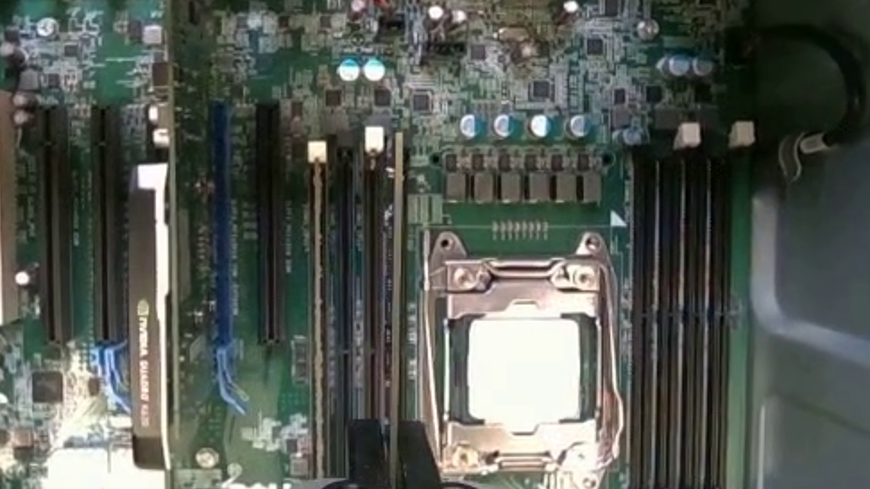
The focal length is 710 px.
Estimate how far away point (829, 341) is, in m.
0.233
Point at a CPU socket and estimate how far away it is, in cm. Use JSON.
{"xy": [516, 334], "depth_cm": 26.6}
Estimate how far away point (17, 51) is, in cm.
26.0
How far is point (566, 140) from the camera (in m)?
0.270
